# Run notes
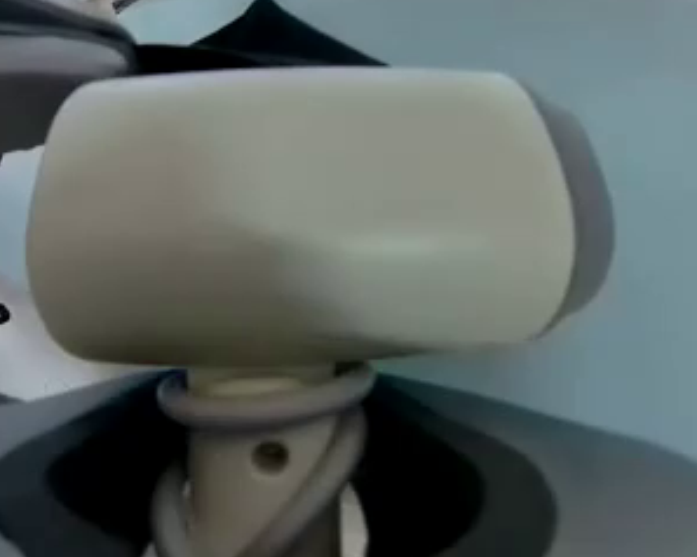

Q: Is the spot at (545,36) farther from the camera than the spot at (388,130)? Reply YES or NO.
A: YES
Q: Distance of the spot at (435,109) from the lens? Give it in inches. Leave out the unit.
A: 2.9
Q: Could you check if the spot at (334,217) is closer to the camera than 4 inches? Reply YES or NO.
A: YES
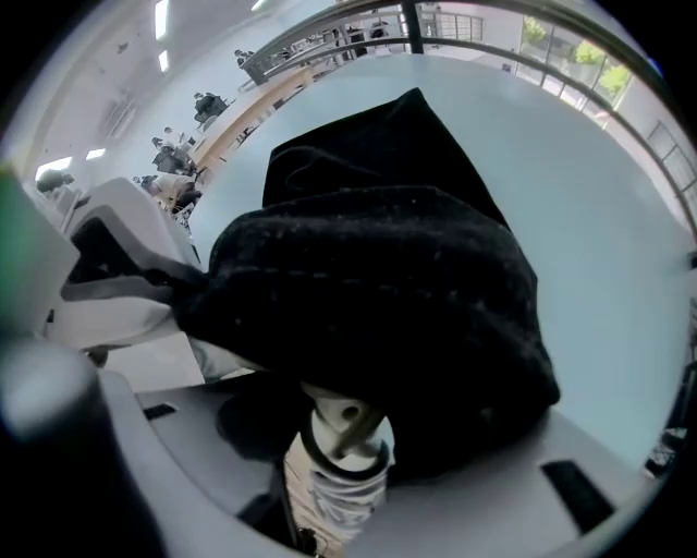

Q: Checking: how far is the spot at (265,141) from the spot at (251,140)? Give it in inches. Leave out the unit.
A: 2.9
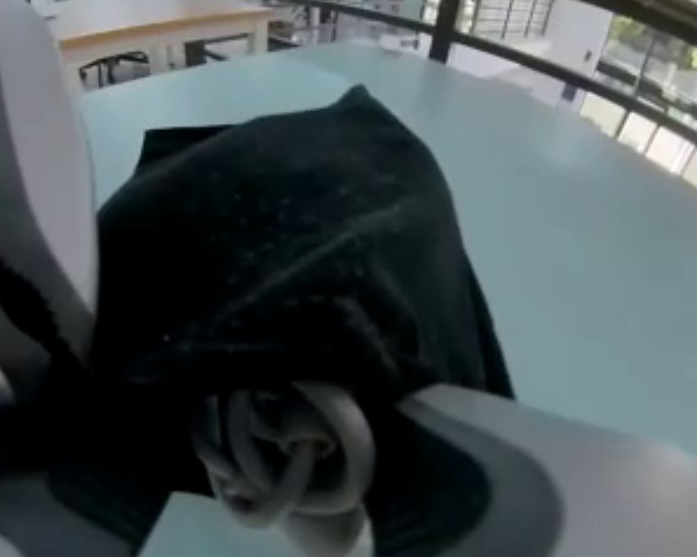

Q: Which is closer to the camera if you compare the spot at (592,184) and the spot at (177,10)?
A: spot at (592,184)
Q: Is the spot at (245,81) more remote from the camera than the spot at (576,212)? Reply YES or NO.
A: YES
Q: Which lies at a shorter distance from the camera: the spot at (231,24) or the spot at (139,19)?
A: spot at (139,19)
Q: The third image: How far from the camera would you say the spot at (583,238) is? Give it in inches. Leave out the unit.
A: 13.6
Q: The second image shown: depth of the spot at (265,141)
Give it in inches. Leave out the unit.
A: 11.3
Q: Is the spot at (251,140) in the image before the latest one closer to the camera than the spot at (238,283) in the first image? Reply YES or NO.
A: NO
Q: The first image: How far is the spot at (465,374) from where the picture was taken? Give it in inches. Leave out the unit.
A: 6.8
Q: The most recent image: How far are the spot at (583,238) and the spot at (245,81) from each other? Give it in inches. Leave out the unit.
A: 19.0
